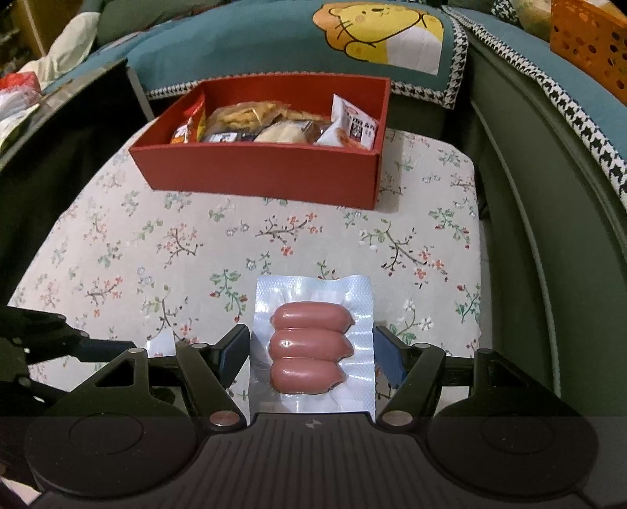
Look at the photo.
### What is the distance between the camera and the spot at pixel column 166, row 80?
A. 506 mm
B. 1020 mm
A

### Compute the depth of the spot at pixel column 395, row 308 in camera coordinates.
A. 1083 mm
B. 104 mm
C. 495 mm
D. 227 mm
D

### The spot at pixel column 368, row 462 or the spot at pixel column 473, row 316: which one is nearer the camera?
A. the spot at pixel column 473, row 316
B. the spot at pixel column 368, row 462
B

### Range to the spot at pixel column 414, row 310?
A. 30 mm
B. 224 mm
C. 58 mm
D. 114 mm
B

